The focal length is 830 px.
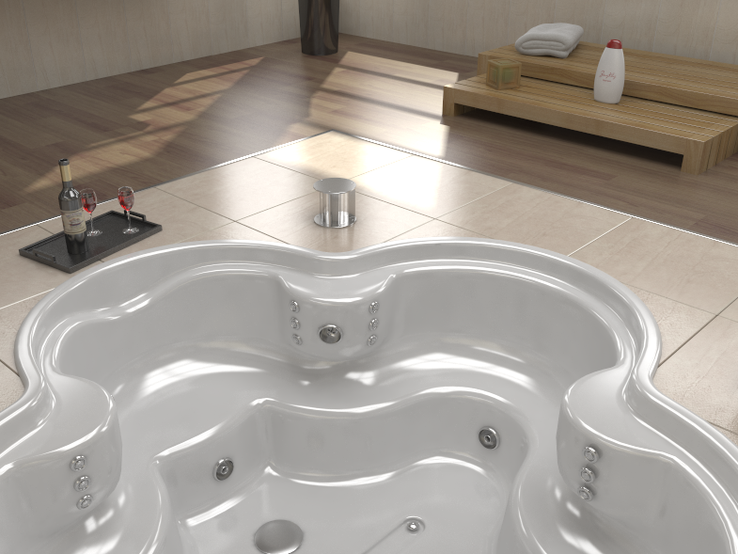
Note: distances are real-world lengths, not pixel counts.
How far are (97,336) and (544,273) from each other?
1.41 meters

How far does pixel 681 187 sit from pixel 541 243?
0.81m

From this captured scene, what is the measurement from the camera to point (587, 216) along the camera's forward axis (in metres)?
2.99

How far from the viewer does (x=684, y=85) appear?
3.77 m

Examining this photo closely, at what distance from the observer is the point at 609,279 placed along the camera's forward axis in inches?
98.9

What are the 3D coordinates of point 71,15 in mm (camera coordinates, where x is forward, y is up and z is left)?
(4533, 1436, 1632)

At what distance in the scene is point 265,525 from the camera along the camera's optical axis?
2.49 m

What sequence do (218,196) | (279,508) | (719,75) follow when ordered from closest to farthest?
(279,508)
(218,196)
(719,75)

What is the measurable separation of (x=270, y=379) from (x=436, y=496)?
2.14 ft

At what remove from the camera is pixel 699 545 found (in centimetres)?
182

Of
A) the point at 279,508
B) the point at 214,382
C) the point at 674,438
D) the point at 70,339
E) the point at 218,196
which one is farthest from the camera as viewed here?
the point at 218,196

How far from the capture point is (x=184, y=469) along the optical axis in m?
2.45

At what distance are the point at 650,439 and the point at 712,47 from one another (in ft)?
9.87

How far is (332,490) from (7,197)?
1667 mm

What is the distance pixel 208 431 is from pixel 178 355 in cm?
37

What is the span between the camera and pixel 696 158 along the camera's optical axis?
3.36 metres

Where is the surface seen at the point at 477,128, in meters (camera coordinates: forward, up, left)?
(3.93, 0.69, -0.50)

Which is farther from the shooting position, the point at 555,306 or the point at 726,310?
the point at 555,306

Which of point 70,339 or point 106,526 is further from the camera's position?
point 70,339

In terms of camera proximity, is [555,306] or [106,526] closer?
[106,526]

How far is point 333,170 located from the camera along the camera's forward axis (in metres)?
3.41

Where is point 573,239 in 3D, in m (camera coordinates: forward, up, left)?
(2.82, 0.13, -0.68)

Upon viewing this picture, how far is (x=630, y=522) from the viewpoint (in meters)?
2.01
